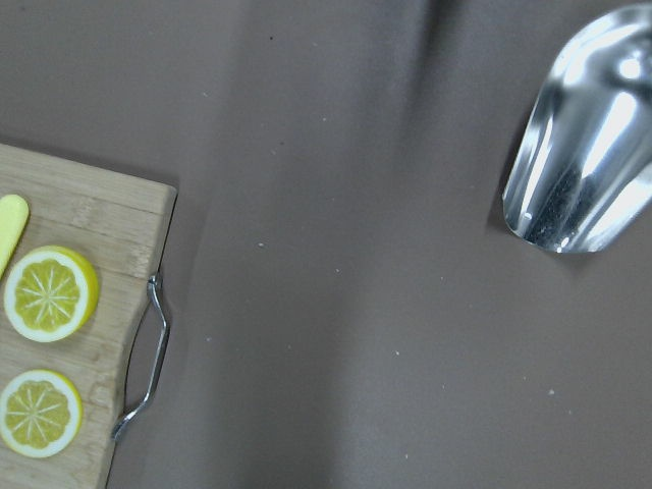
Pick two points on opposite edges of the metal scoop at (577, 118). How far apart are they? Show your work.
Physical size ≈ 13.1 cm
Edges: (577, 34), (577, 252)
Apparent size = 252 − 34 = 218 px
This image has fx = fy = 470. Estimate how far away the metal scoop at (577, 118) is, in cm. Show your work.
Distance = focal length × physical size ÷ apparent size = 470 × 13.1 ÷ 218 = 28.2 cm
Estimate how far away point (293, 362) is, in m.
0.322
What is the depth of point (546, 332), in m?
0.309
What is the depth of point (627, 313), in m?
0.306
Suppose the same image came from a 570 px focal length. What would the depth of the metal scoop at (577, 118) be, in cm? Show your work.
Distance = focal length × physical size ÷ apparent size = 570 × 13.1 ÷ 218 = 34.3 cm
